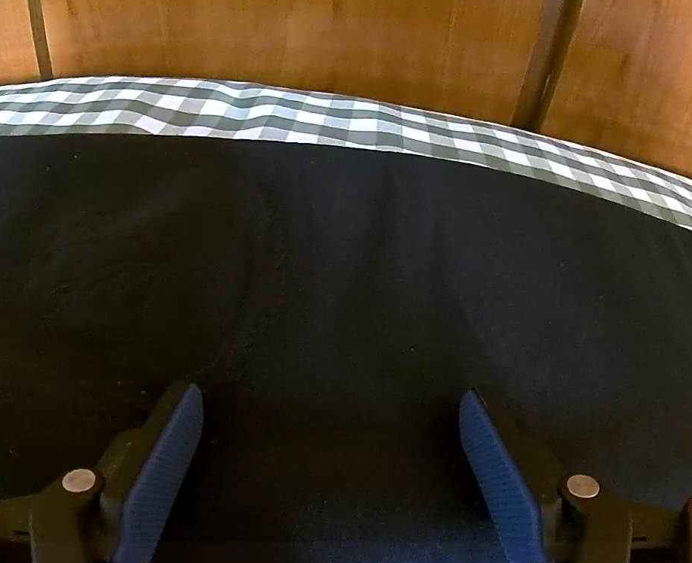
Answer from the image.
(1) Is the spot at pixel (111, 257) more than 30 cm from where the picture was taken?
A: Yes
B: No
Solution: B
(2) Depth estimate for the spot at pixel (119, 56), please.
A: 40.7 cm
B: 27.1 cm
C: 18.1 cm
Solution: B
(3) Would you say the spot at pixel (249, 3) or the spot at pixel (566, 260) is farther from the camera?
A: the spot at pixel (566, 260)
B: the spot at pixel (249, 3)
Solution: B
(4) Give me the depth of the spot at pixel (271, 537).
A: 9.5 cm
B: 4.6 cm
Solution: A
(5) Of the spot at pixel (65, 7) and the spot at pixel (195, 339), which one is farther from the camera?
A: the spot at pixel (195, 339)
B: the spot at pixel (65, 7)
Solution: B
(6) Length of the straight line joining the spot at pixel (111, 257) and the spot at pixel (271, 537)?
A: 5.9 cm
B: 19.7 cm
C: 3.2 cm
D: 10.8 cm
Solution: D
